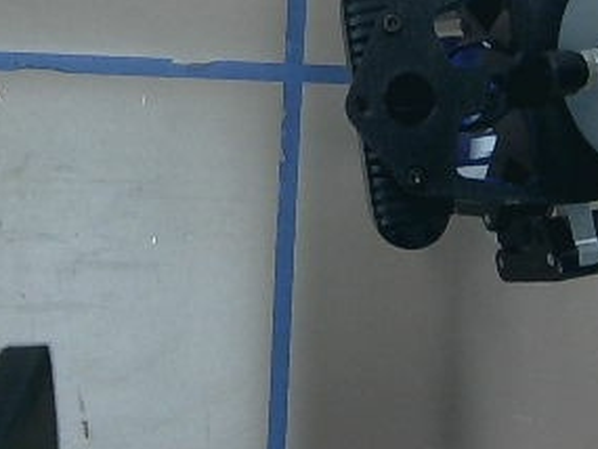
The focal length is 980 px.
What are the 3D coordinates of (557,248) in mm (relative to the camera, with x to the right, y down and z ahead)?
(92, 8, 354)

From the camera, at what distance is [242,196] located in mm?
516

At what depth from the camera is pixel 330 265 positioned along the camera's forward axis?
523 mm

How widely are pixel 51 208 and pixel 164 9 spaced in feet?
0.394

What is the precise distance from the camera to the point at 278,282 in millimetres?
524

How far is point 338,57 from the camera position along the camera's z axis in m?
0.507

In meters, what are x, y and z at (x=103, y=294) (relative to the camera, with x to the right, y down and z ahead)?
(-0.103, 0.037, 0.521)

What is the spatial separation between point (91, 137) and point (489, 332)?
235 mm

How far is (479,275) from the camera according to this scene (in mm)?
527

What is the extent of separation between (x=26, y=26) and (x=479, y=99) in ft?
0.982

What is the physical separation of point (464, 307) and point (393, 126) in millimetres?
267

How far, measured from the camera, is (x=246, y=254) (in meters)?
0.521

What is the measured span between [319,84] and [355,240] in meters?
0.084

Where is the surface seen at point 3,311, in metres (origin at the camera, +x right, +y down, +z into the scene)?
(-0.156, 0.046, 0.521)

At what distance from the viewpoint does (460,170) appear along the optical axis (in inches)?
11.36

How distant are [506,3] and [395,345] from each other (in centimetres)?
26.8

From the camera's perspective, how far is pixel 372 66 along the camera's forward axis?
11.00 inches

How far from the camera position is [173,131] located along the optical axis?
510 mm
